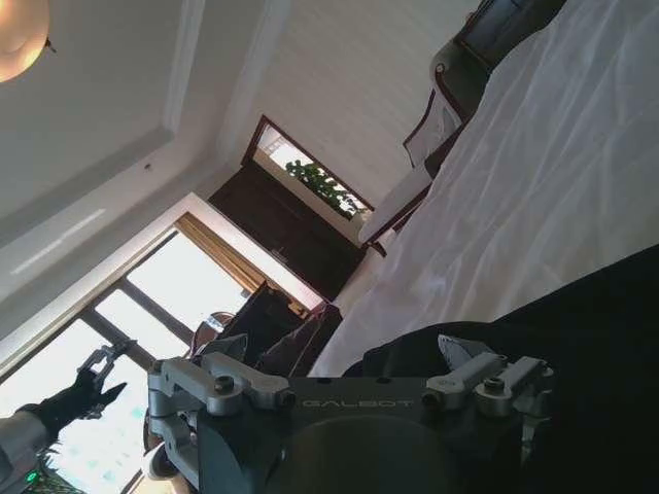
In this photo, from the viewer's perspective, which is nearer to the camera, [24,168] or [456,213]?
[456,213]

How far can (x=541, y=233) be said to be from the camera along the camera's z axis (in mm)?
355

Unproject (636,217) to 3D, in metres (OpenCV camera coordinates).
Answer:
(0.202, -0.022, 0.258)

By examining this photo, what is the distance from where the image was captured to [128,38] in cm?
267.4

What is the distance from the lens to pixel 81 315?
15.069ft

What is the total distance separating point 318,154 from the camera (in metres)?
4.568

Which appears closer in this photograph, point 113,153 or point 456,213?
point 456,213

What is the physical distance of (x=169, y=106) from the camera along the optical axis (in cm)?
369.2

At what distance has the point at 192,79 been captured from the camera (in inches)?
136.95

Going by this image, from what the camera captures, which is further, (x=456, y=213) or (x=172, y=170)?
(x=172, y=170)

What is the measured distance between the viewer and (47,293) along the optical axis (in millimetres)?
3778

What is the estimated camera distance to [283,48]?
3956mm

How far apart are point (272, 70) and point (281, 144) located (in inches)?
36.29

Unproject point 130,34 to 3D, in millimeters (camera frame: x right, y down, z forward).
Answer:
(-1297, -1450, 2669)

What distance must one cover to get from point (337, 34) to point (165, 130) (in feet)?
6.165

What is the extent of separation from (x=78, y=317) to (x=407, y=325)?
5.055 meters

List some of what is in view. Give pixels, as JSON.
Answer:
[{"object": "black cloth", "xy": [608, 339]}]

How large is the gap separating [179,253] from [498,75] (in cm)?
462.0
